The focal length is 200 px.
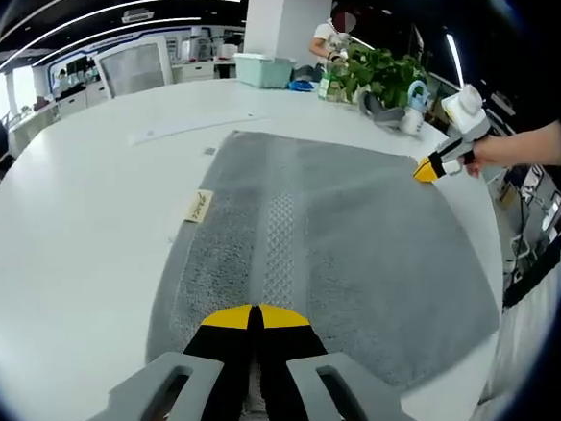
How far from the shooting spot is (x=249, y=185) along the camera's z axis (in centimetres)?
20.3

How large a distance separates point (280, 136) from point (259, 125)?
0.069 meters

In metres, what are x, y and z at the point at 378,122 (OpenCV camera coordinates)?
(0.310, -0.272, 0.542)

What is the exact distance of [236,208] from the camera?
0.177 m

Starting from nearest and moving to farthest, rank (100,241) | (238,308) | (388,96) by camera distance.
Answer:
(238,308) → (100,241) → (388,96)

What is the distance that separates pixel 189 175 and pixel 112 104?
0.631 metres

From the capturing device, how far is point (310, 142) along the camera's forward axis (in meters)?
0.305

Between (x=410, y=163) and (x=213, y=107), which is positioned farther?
(x=213, y=107)

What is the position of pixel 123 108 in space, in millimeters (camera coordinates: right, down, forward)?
(-455, -309, 409)

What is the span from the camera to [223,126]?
1.073 feet

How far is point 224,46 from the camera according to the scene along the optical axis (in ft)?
7.836

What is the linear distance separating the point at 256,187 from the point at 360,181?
133mm

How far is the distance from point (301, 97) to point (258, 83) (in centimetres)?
17.2

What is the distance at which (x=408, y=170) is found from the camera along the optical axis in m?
0.304

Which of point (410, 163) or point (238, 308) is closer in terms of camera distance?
point (238, 308)

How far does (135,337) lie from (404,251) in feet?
0.752

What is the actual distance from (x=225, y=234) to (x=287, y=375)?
0.392 ft

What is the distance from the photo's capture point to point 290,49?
99.66 inches

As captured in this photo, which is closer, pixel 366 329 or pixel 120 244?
pixel 366 329

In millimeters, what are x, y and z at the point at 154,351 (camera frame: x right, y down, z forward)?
(-73, 85, 82)

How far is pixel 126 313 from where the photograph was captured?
0.310 feet

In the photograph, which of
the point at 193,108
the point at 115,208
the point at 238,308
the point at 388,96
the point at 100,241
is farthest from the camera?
the point at 388,96

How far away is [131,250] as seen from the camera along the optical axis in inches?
5.13
